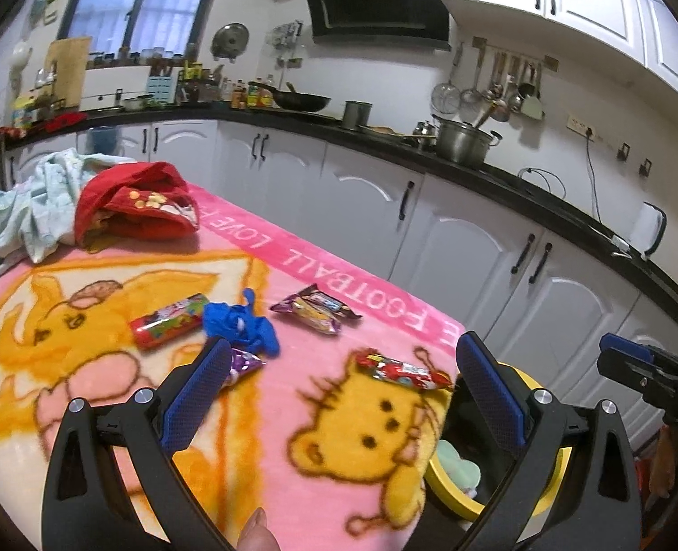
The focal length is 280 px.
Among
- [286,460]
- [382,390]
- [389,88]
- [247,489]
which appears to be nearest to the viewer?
[247,489]

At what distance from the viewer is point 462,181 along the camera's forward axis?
0.69 meters

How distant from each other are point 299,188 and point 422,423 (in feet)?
3.35

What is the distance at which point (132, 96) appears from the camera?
3.629 feet

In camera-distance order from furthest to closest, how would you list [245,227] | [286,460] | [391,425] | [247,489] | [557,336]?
[557,336]
[245,227]
[391,425]
[286,460]
[247,489]

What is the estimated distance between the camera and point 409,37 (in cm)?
95.6

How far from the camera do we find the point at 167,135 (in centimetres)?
109.7

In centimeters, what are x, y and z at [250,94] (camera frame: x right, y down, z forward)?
(-62.4, -125.5, 155.1)

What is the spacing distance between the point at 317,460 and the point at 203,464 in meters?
0.09

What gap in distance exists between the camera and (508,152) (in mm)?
990

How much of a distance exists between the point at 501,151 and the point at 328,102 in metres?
0.93

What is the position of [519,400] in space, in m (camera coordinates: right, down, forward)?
(0.055, 0.039, 0.065)

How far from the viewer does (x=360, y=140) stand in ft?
2.76

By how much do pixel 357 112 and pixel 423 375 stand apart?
1232 millimetres

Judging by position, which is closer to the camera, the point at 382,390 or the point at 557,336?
the point at 382,390

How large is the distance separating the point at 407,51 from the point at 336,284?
1419 mm

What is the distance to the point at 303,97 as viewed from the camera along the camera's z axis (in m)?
1.15

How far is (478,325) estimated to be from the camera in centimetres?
79.8

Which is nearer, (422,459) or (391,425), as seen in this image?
(422,459)

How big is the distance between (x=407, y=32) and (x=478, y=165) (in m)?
0.80

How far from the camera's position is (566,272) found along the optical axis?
57.5 cm

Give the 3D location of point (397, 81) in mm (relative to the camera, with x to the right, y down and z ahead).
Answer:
(311, -1019, 1173)

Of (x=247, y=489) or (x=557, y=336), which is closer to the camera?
(x=247, y=489)
